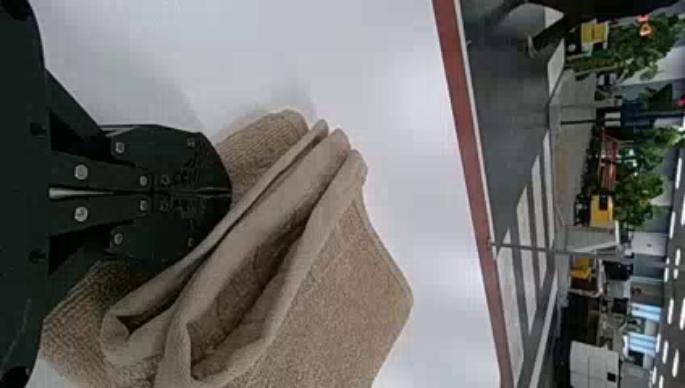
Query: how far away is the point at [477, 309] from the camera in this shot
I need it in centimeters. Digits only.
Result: 53.9
